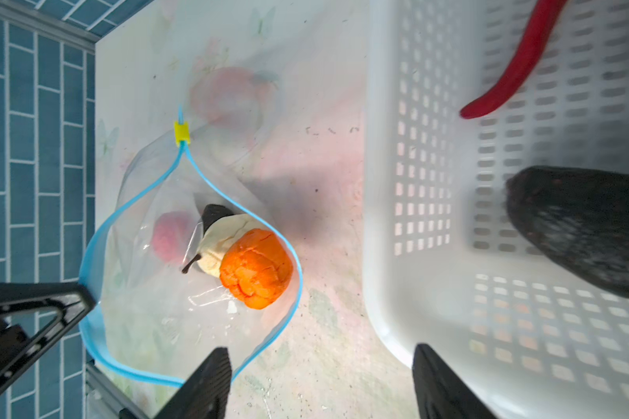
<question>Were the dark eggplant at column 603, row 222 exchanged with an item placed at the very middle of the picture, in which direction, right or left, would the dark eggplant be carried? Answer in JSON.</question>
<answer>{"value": "left"}</answer>
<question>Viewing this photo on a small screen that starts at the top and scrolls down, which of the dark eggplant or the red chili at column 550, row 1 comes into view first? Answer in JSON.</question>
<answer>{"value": "the red chili"}</answer>
